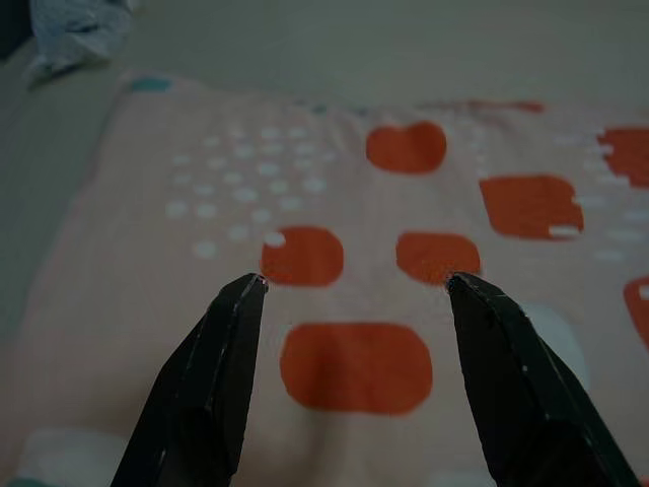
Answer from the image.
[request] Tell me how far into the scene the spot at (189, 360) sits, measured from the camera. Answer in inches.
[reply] 3.0
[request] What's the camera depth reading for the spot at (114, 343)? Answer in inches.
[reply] 9.2
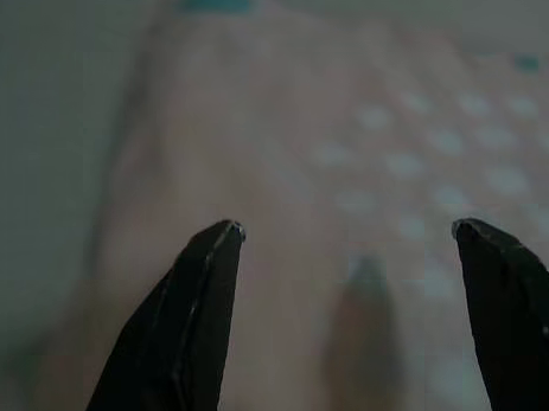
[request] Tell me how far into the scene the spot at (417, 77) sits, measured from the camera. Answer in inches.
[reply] 8.7
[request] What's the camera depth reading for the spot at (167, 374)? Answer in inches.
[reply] 2.8
